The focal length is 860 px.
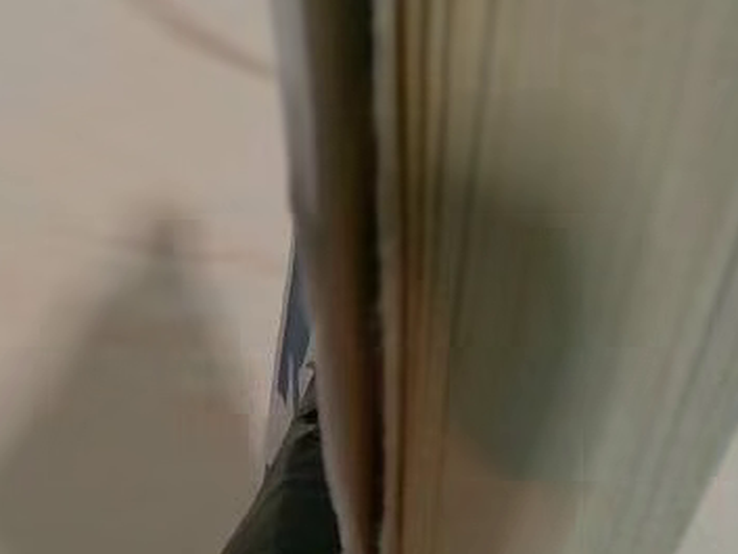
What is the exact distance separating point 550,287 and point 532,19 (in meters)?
0.02

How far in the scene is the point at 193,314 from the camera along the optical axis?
0.28 metres

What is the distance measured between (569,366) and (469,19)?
0.02 metres

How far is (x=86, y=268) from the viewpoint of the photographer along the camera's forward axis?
283 millimetres

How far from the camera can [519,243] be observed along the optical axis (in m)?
0.05

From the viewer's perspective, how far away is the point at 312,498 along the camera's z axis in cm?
7.3

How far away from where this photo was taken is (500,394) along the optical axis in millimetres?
56

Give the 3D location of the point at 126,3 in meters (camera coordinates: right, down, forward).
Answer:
(-0.105, -0.119, 0.370)

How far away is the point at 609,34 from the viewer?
48 mm

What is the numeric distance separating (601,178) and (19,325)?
24.8 centimetres

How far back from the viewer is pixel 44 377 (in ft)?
0.84

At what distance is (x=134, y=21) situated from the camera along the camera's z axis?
36.4 centimetres

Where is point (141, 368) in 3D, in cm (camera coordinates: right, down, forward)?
(-7.2, 2.9, 26.5)

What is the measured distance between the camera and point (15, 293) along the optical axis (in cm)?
27.1

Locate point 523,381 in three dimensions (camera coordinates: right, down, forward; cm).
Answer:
(1.0, 0.7, 5.5)
